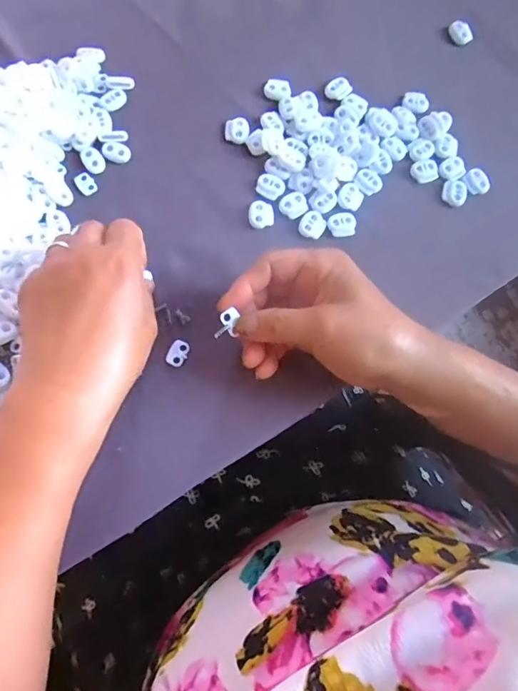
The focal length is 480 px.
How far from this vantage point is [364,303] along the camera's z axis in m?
0.291

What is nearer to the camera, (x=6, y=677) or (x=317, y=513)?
(x=6, y=677)

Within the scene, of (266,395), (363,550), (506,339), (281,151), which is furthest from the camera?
(506,339)

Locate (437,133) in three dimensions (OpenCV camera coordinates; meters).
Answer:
(0.151, -0.179, 0.405)

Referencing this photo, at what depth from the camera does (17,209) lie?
0.355 m

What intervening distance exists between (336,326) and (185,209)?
174 mm

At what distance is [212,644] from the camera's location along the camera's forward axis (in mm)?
282

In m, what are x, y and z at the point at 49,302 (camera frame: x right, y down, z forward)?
(-0.117, -0.024, 0.268)

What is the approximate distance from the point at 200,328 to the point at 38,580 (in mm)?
184

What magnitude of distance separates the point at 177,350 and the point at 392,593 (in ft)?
0.672

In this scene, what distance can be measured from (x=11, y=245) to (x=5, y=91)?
12.9cm

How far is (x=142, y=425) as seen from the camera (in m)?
0.334

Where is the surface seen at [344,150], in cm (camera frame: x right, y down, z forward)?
(7.0, -15.9, 39.2)

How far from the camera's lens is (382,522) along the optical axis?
321 millimetres

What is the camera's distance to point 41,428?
0.799ft

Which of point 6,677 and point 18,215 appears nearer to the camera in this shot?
point 6,677

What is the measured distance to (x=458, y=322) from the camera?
0.903 m

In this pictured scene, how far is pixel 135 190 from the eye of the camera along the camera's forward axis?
383 millimetres

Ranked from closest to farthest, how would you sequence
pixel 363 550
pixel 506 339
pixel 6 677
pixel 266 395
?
pixel 6 677, pixel 363 550, pixel 266 395, pixel 506 339

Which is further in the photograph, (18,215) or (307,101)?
(307,101)

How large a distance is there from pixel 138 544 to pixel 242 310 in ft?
0.769

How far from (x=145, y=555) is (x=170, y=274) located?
0.234m

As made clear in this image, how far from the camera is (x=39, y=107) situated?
375 mm
